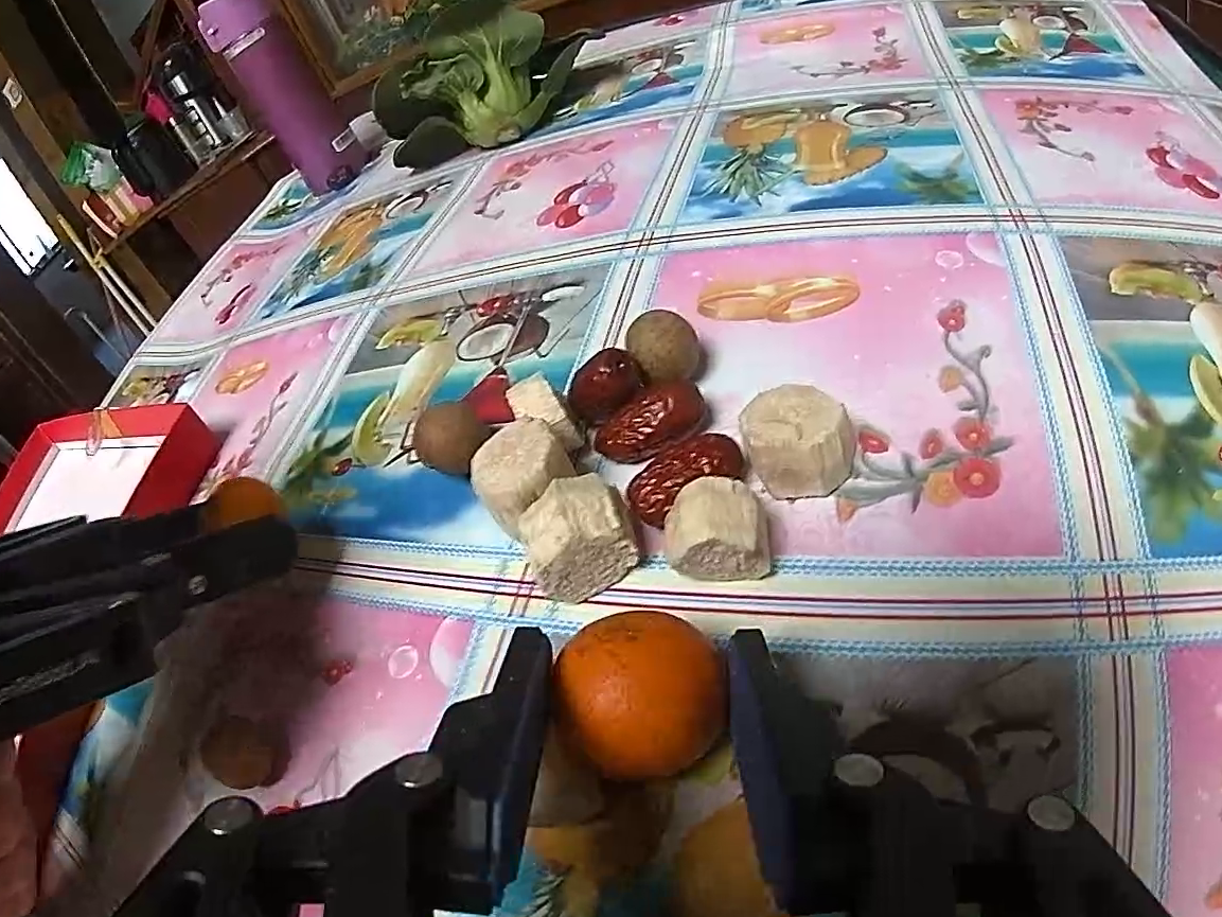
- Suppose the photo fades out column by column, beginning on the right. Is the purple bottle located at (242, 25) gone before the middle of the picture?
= no
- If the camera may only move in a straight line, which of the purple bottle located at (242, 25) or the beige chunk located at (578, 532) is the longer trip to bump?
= the purple bottle
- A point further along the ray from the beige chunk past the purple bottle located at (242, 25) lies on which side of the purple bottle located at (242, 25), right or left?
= left
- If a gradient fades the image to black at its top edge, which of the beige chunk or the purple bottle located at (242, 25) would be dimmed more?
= the purple bottle
